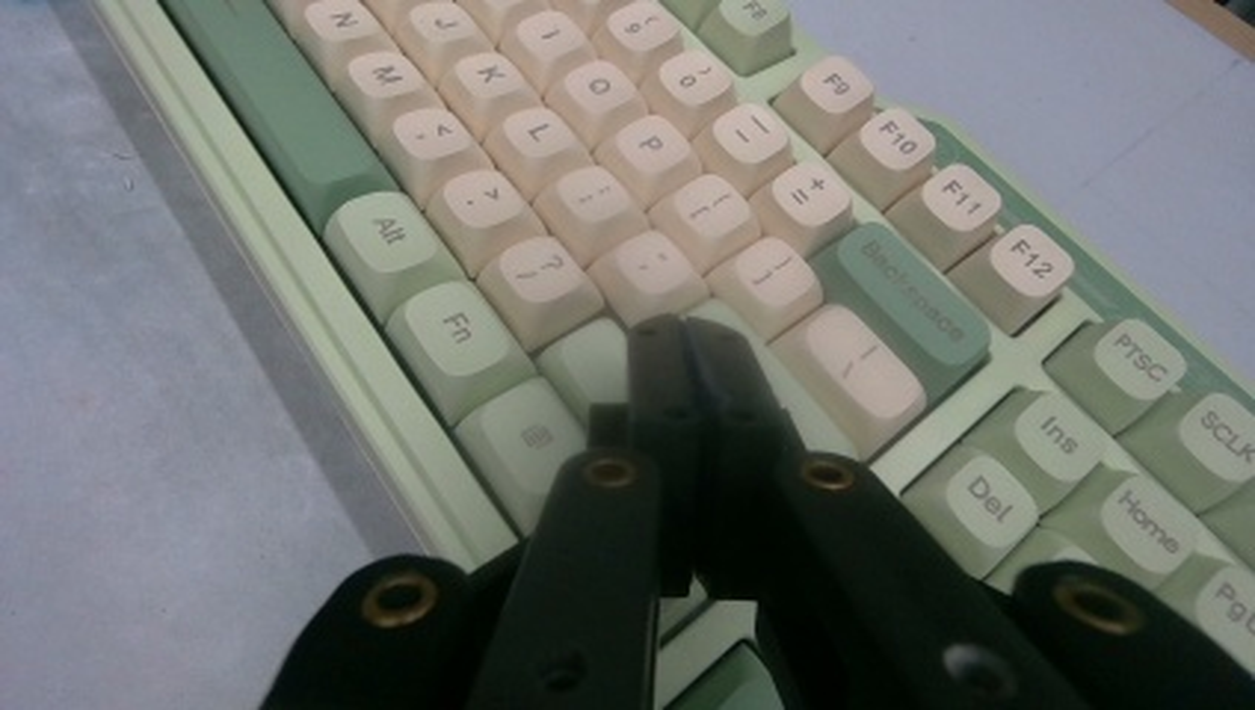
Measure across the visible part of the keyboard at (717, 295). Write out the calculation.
Real span: about 20.2 cm
Endpoints: (235, 233), (1216, 361)
Apparent span = sqrt((1216 - 235)^2 + (361 - 233)^2) = 989 px
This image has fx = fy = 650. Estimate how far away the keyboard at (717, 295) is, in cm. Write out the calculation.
Depth = focal length * real span / apparent span = 650 * 20.2 / 989 = 13.3 cm
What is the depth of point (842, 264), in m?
0.126
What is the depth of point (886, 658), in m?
0.049
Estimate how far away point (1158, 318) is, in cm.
14.0
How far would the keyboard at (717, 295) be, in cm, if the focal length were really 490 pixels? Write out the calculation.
Depth = focal length * real span / apparent span = 490 * 20.2 / 989 = 10.0 cm
